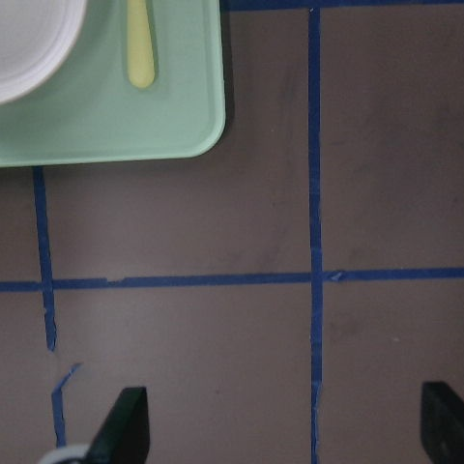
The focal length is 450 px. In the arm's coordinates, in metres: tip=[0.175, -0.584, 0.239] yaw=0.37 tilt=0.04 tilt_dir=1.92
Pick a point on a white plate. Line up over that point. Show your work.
White plate: pixel (5, 45)
Where the gripper would land: (264, 280)
Gap right in the picture ≈ -0.214 m
Gap up in the picture ≈ 0.208 m
Picture right, in the arm's axes = (cos(yaw), sin(yaw)) = (cos(0.37), sin(0.37)) = (0.932, 0.362)
Picture up, in the arm's axes = (-sin(yaw), cos(yaw)) = (-0.362, 0.932)
Move = gap right × picture right + gap up × picture up = -0.214 × (0.932, 0.362) + 0.208 × (-0.362, 0.932) = (-0.275, 0.116) m
New position = tip + move = (0.175, -0.584) + (-0.275, 0.116) = (-0.100, -0.468) m
Distance to move = √((-0.275)² + 0.116²) = 0.298 m
Lined up to begin with (within 0.02 m)? 0.298 ≥ 0.02, so no
